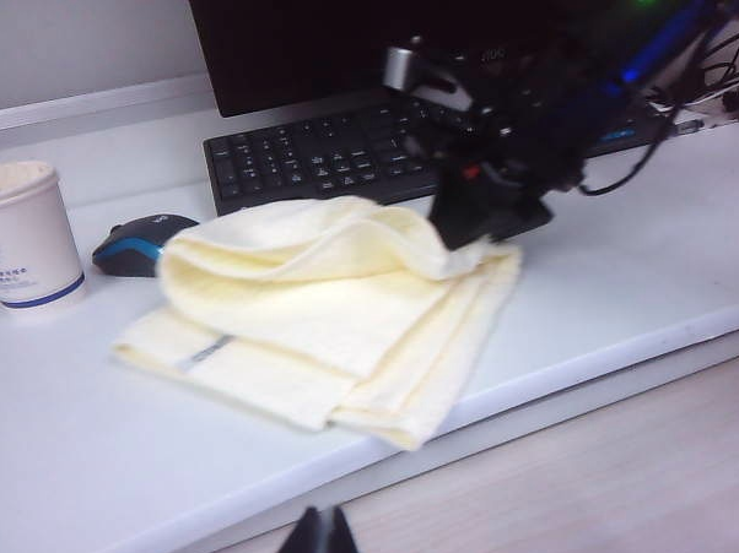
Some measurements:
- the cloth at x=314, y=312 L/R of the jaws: left
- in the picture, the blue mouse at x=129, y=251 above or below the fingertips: above
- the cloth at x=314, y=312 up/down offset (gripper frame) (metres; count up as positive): -0.09
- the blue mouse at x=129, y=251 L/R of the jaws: left
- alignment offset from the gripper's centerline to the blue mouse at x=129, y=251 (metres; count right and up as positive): -0.18, -0.09
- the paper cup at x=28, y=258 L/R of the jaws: left
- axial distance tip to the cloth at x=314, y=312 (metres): 0.21
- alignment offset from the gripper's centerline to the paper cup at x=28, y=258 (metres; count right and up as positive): -0.22, -0.07
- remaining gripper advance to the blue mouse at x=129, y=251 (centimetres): 31
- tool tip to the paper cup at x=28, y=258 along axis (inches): 10
